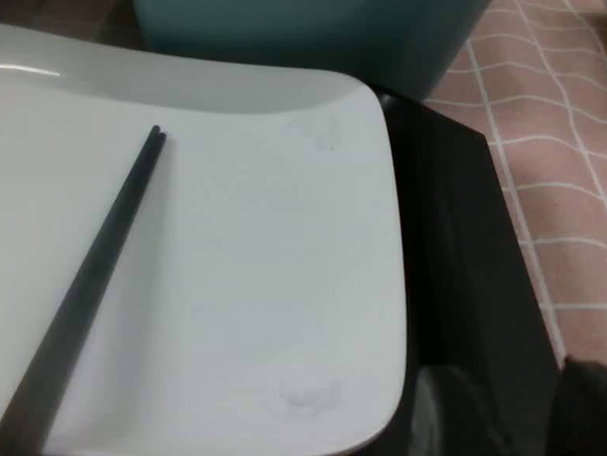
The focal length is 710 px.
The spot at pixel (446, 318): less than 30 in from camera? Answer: yes
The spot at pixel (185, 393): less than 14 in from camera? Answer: yes
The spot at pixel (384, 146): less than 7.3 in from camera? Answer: no
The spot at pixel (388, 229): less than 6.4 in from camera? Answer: no
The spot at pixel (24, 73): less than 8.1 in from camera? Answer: no
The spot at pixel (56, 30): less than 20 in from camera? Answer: yes
